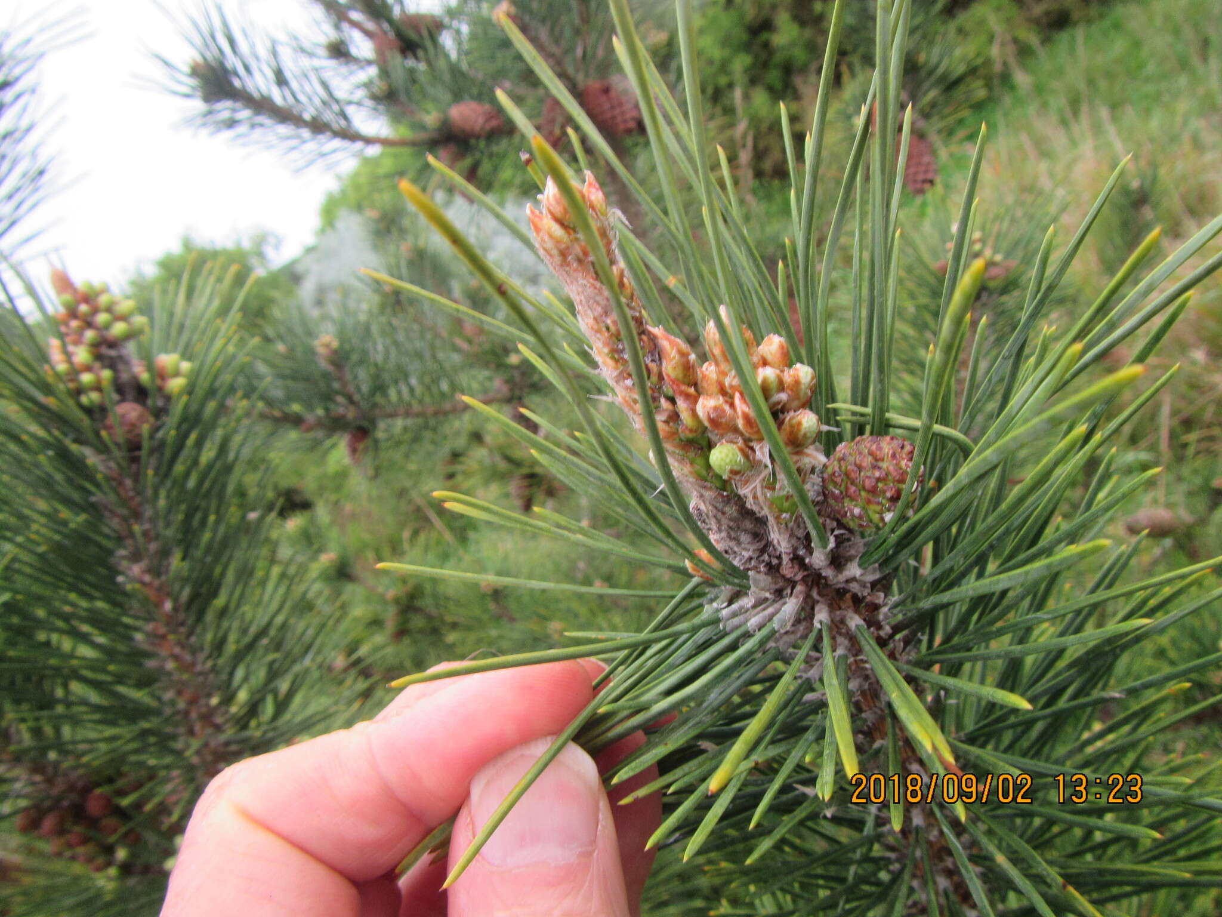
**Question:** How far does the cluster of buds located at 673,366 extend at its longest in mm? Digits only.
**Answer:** 46

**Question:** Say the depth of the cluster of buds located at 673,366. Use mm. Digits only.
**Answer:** 100

